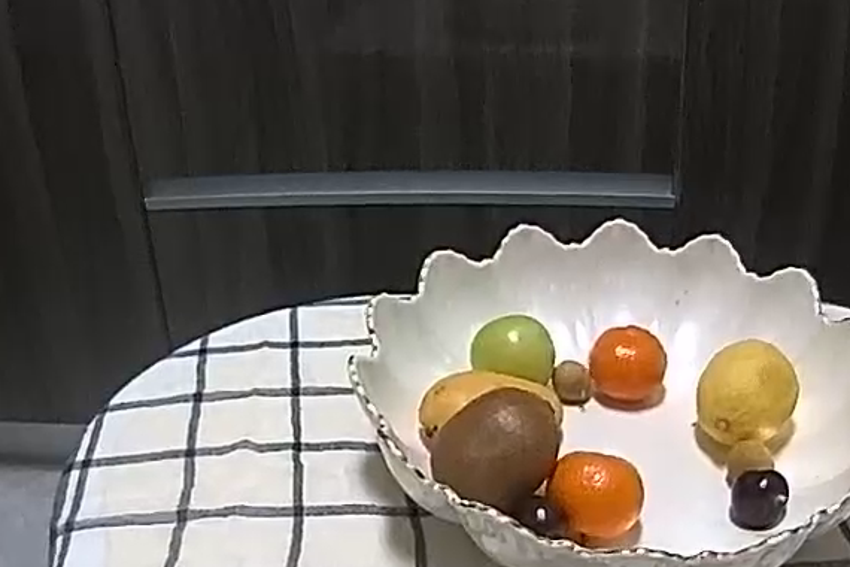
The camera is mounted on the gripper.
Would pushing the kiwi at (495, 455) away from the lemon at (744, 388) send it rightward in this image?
no
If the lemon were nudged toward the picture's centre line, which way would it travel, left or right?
left
